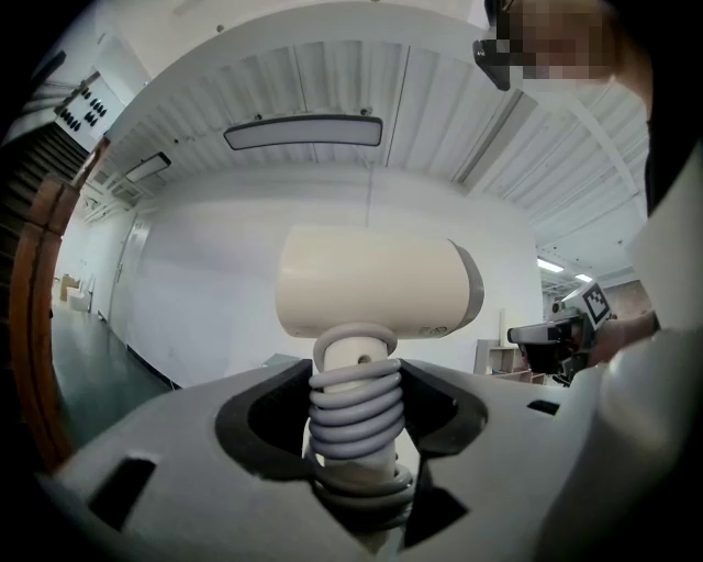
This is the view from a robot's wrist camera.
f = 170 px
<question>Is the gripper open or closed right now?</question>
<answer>It's closed around the item it's holding.</answer>
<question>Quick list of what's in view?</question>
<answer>A white hair dryer with a coiled grey cord, gripper jaws, ceiling lights, a white wall, a brown wooden post, a person with a blurred face and a device with a black and white marker.</answer>
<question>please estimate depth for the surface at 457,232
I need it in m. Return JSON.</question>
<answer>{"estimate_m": 1.35}</answer>
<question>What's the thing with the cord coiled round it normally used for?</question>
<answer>drying hair</answer>
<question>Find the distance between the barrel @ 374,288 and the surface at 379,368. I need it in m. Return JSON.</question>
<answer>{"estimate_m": 0.04}</answer>
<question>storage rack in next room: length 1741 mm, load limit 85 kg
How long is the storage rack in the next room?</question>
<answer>1741 mm</answer>
